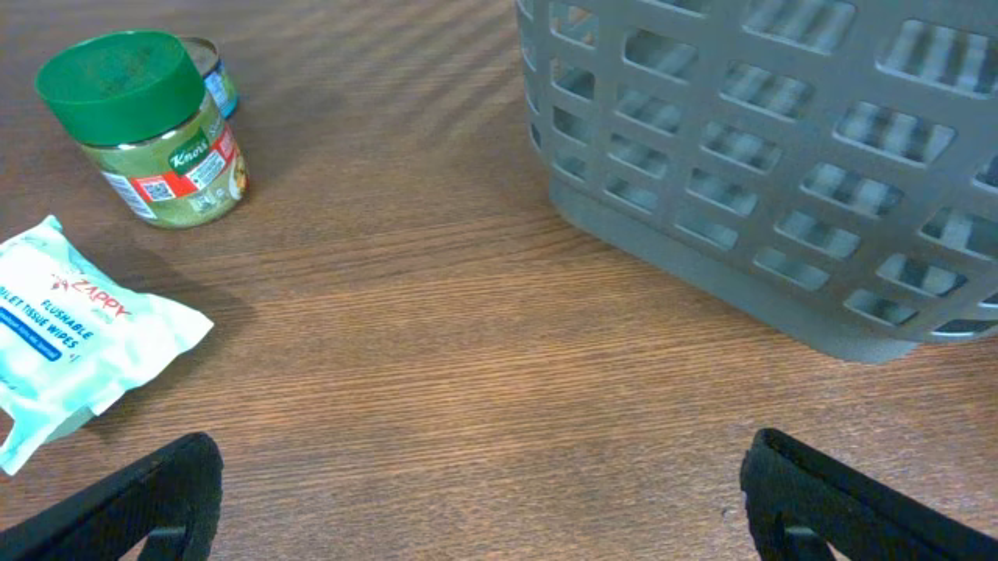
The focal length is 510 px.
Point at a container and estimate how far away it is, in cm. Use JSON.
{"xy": [119, 86], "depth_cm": 23.1}
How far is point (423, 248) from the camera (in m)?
0.275
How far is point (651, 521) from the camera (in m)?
0.192
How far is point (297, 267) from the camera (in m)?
0.270
